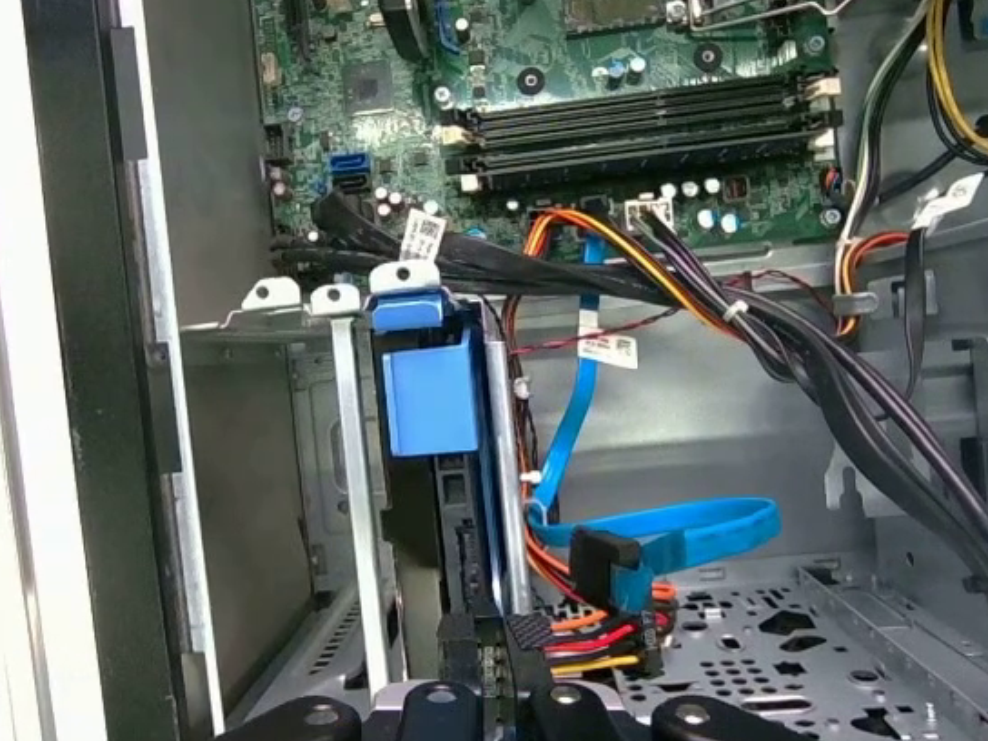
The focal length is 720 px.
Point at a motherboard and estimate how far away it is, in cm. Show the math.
Position in the image: (482, 77)
Opposite edges: (260, 87), (838, 87)
Apparent span = 838 - 260 = 578 px
Real span ≈ 24.2 cm
Distance = focal length · real span / apparent span = 720 · 24.2 / 578 = 30.1 cm
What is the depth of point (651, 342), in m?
0.329
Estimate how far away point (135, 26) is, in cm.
17.3
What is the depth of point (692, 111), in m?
0.301
